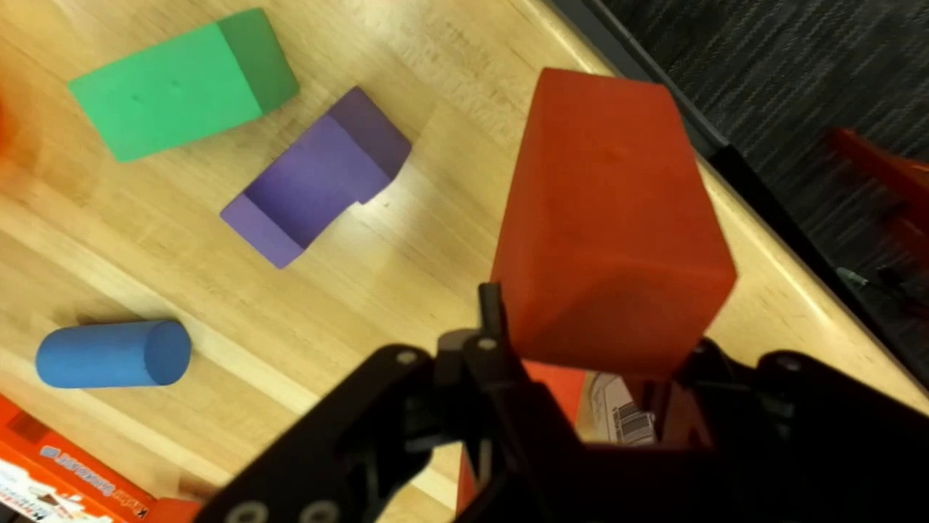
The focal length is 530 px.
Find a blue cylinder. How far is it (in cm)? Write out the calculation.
Pixel: (109, 354)
Edge pixels: (111, 322), (116, 387)
Size in the image = √((116 − 111)² + (387 − 322)²) = 65 px
Actual size ≈ 3.7 cm
Distance from the camera = focal length × actual size / size in the image = 530 × 3.7 / 65 = 30.2 cm
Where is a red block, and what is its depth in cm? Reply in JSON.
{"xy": [618, 189], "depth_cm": 10.9}
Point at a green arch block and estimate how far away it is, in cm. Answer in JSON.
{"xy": [170, 94], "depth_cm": 20.6}
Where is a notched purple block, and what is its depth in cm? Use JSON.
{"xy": [320, 174], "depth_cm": 22.0}
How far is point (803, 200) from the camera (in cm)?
130.0
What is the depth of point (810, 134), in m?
1.213
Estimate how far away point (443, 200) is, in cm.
25.6
